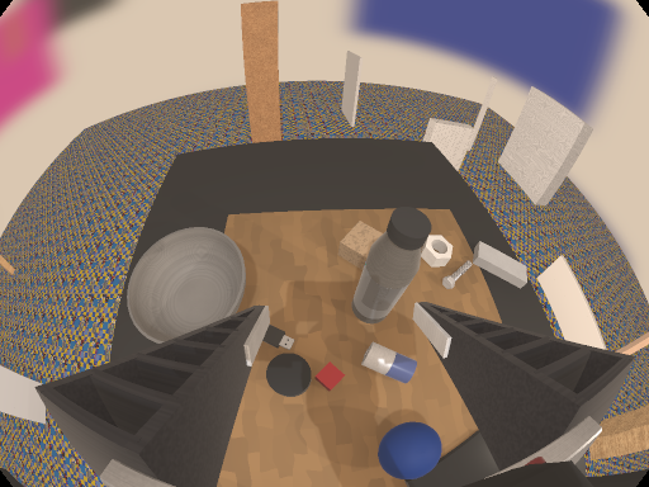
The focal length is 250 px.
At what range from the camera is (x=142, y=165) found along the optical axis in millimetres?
1957

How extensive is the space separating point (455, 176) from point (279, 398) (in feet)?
1.638

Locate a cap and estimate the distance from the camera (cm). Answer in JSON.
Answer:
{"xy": [289, 374], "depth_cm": 19.9}

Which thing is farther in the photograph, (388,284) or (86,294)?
(86,294)

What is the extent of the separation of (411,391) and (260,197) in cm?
33.8

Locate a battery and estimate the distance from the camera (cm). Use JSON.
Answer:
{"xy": [389, 363], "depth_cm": 20.8}

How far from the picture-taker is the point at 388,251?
17.4 centimetres

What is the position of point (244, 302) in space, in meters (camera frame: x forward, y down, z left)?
(0.265, 0.067, 0.092)

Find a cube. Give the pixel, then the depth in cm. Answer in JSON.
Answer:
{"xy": [330, 376], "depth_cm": 20.4}

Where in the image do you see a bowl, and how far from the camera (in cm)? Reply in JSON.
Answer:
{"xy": [185, 283], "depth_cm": 26.9}

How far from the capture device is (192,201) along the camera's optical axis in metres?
0.366

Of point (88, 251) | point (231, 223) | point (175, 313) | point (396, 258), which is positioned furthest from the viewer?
point (88, 251)

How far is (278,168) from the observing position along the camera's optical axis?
42.8 centimetres

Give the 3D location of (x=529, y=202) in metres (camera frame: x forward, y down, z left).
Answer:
(1.942, -0.435, -2.160)

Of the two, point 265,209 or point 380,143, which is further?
point 380,143

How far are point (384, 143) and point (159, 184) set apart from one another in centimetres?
202.6

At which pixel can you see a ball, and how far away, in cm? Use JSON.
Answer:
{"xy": [410, 450], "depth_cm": 13.4}

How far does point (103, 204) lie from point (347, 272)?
97.07 inches

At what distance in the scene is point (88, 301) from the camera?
1051 mm

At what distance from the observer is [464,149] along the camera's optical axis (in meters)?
1.765

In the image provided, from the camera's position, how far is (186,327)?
0.234 metres

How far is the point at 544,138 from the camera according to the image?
1.618 meters

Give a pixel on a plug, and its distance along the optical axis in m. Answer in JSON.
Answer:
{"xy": [278, 337], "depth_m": 0.235}
